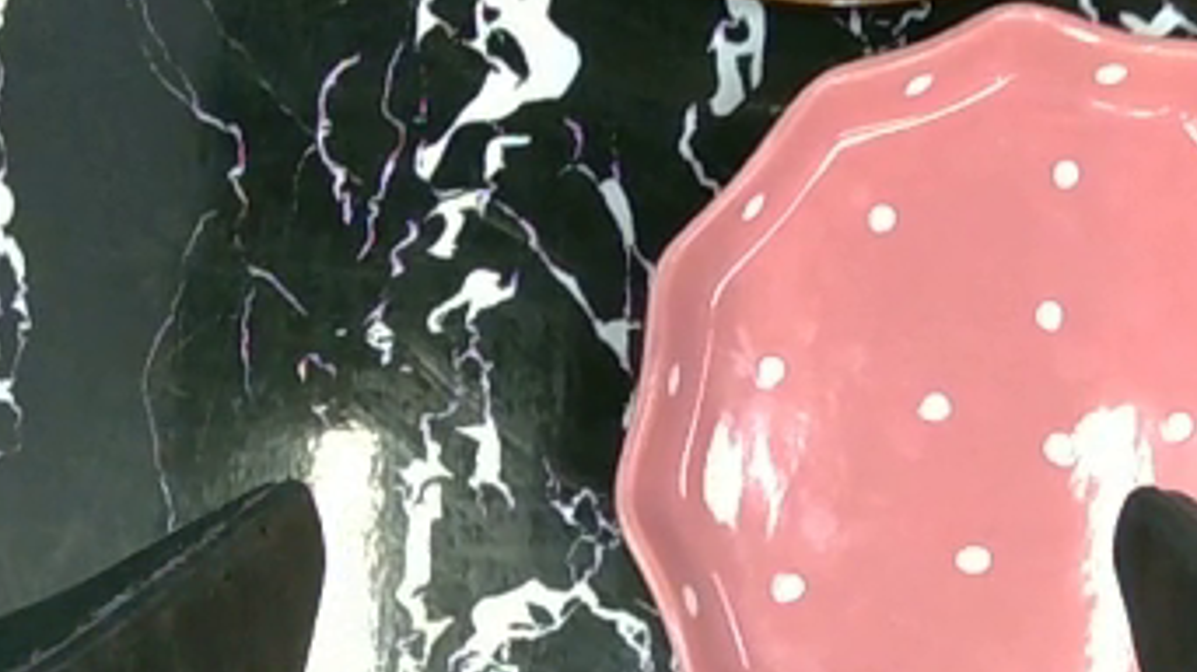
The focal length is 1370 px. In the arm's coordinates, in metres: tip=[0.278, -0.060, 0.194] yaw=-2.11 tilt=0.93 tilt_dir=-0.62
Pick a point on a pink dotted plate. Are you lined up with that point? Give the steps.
Pink dotted plate: pixel (1041, 267)
Where the gripper would land if it went straight down: (662, 472)
Gap right in the image ≈ 0.088 m
Gap up in the image ≈ 0.048 m
Image right, in the arm's axes = (cos(yaw), sin(yaw)) = (cos(-2.11), sin(-2.11)) = (-0.513, -0.858)
Image up, in the arm's axes = (-sin(yaw), cos(yaw)) = (0.858, -0.513)
Move = gap right × image right + gap up × image up = 0.088 × (-0.513, -0.858) + 0.048 × (0.858, -0.513) = (-0.004, -0.100) m
Goal = tip + move = (0.278, -0.060) + (-0.004, -0.100) = (0.274, -0.160) m
Length of the move = √((-0.004)² + (-0.100)²) = 0.100 m
Lined up (within 0.02 m)? 0.100 ≥ 0.02, so no
